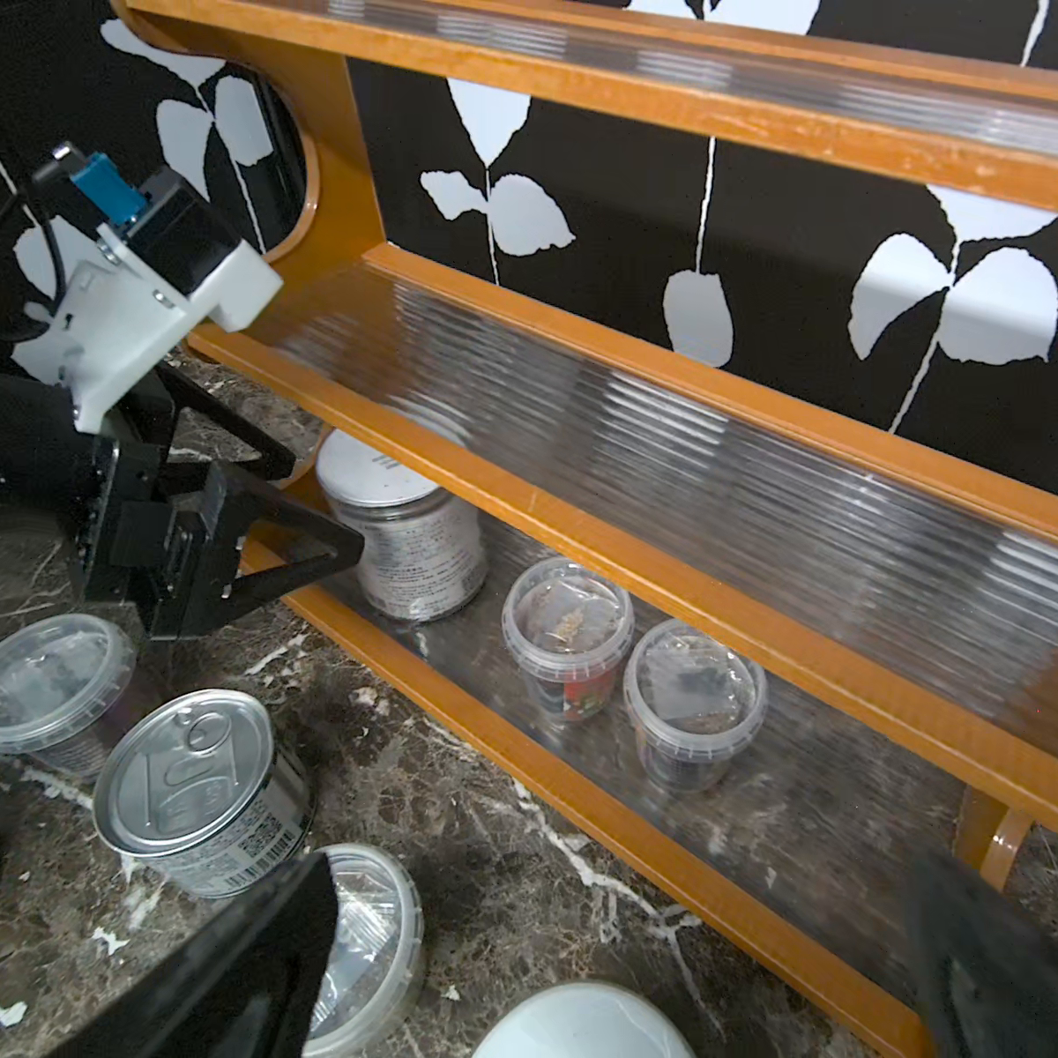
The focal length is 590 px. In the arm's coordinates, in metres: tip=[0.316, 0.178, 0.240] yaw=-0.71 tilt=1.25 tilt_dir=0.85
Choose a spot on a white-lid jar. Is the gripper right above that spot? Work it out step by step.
White-lid jar: pixel (421, 567)
Spot straight below the gripper: (604, 1031)
Offset right in the image ≈ -0.109 m
Offset up in the image ≈ 0.205 m
Image right, in the arm's axes = (cos(yaw), sin(yaw)) = (cos(-0.71), sin(-0.71)) = (0.758, -0.652)
Image up, in the arm's axes = (-sin(yaw), cos(yaw)) = (0.652, 0.758)
Move = offset right × image right + offset up × image up = -0.109 × (0.758, -0.652) + 0.205 × (0.652, 0.758) = (0.051, 0.226) m
Goal = tip + move = (0.316, 0.178) + (0.051, 0.226) = (0.367, 0.404) m
Distance to move = √(0.051² + 0.226²) = 0.232 m
Lined up (within 0.02 m)? 0.232 ≥ 0.02, so no
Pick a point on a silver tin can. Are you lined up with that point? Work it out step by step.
Silver tin can: pixel (198, 784)
Spot straight below the gripper: (604, 1031)
Offset right in the image ≈ -0.188 m
Offset up in the image ≈ 0.088 m
Image right, in the arm's axes = (cos(yaw), sin(yaw)) = (cos(-0.71), sin(-0.71)) = (0.758, -0.652)
Image up, in the arm's axes = (-sin(yaw), cos(yaw)) = (0.652, 0.758)
Move = offset right × image right + offset up × image up = -0.188 × (0.758, -0.652) + 0.088 × (0.652, 0.758) = (-0.085, 0.189) m
Goal = tip + move = (0.316, 0.178) + (-0.085, 0.189) = (0.231, 0.367) m
Distance to move = √((-0.085)² + 0.189²) = 0.207 m
Lined up (within 0.02 m)? 0.207 ≥ 0.02, so no
